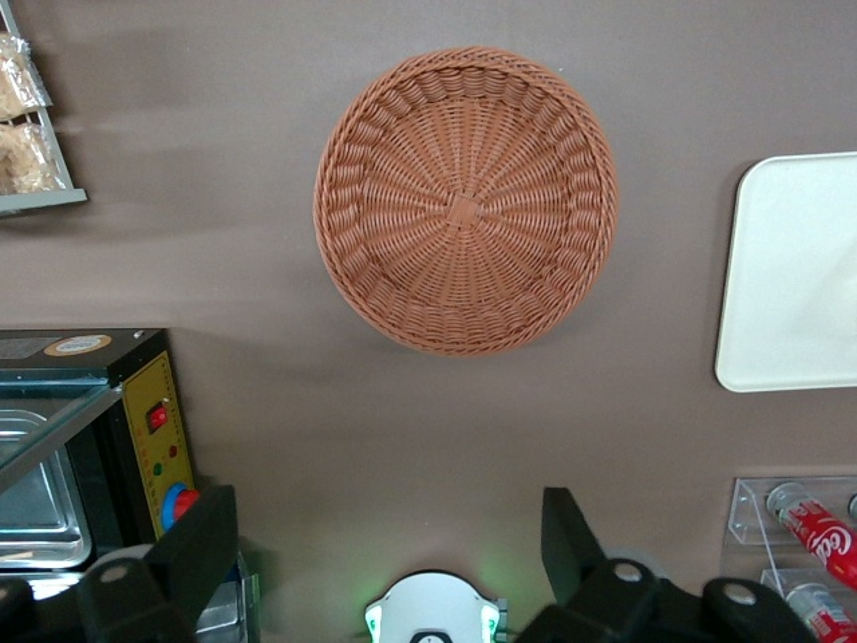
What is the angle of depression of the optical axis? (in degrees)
72 deg

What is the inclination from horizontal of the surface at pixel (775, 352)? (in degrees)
1 deg

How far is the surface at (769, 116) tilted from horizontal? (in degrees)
0 deg

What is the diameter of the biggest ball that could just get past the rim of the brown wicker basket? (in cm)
27.5 cm

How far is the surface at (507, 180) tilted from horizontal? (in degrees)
2 deg

